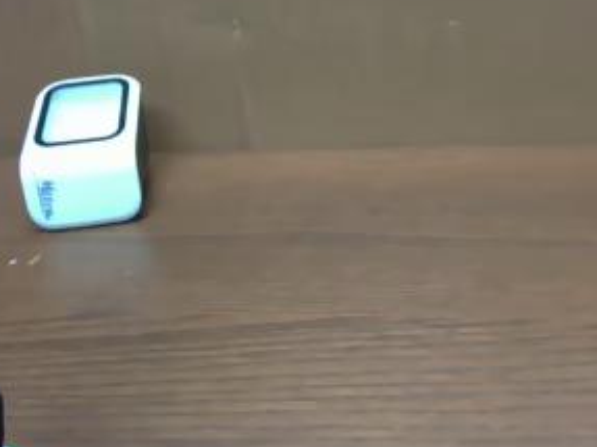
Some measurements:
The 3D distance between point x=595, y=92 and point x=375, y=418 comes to 0.380 m.
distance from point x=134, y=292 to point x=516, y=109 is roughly 0.361 m
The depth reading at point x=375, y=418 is 0.342 m.
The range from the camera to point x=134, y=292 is 0.461 m.
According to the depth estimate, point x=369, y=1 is 0.564 m from the camera.
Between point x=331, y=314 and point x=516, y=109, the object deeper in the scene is point x=516, y=109.
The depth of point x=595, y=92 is 0.569 m.
